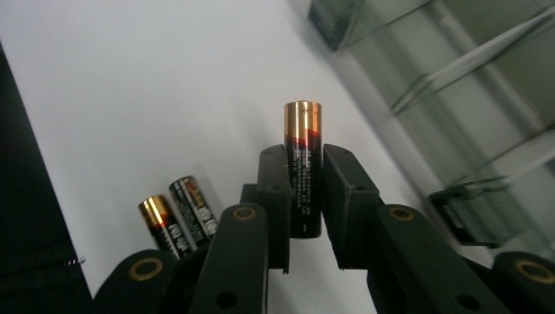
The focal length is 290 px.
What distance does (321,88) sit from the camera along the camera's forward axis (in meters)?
0.162

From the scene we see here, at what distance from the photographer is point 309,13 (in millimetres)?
159

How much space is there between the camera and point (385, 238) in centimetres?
6.3

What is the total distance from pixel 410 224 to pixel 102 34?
0.653ft

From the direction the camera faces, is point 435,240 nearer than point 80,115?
Yes

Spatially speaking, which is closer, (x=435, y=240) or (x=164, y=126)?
(x=435, y=240)

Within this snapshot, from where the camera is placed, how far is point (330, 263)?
0.143 metres

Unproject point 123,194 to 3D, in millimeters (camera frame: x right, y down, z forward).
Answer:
(-83, 21, 154)

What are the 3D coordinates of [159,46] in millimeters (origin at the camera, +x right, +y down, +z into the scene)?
(-71, -67, 172)

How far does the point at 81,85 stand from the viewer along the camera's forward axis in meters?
0.168

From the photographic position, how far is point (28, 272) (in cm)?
14.9

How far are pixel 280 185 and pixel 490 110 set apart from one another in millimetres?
141

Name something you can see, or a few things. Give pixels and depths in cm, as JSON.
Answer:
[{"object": "battery", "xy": [303, 168], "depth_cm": 9.3}]

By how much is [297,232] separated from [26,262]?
15.5 cm

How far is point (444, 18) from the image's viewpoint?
164 mm

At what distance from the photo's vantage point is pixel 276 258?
0.074 meters

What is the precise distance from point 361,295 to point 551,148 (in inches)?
3.99
